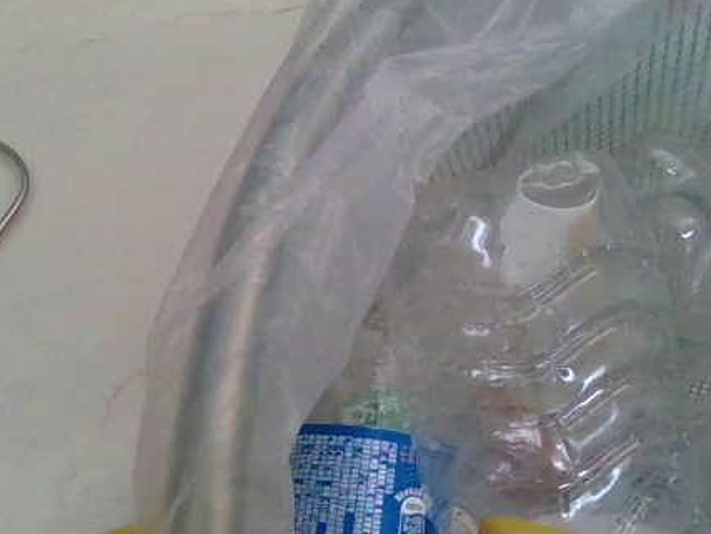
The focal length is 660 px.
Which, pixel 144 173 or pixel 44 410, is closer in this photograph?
pixel 44 410

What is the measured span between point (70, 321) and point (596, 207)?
0.879ft

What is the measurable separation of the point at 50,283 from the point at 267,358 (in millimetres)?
311

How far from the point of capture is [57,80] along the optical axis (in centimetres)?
39.7

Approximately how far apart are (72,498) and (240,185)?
0.919 feet

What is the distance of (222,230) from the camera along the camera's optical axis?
7.5 centimetres

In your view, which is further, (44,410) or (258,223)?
(44,410)

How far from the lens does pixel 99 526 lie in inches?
11.76

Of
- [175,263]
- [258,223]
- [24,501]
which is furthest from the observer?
[175,263]

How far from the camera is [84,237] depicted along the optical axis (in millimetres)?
359

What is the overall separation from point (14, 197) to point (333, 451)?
0.266 m

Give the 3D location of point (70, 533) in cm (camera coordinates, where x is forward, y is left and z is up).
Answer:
(29.4, 13.5, -12.6)

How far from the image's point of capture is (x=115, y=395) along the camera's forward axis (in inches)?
12.91

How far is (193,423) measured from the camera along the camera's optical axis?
6.5cm

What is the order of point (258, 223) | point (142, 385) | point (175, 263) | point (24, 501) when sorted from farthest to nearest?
1. point (175, 263)
2. point (142, 385)
3. point (24, 501)
4. point (258, 223)

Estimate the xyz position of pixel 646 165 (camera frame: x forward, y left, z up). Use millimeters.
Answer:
(192, -82, 29)

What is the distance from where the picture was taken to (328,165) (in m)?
0.086

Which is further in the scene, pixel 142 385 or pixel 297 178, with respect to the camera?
pixel 142 385

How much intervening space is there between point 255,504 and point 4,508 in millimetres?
287

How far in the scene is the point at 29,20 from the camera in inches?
16.06

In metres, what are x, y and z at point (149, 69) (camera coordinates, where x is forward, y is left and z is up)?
(0.423, 0.134, 0.128)

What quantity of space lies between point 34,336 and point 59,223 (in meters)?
0.068

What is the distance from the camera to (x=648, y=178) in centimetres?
19.3
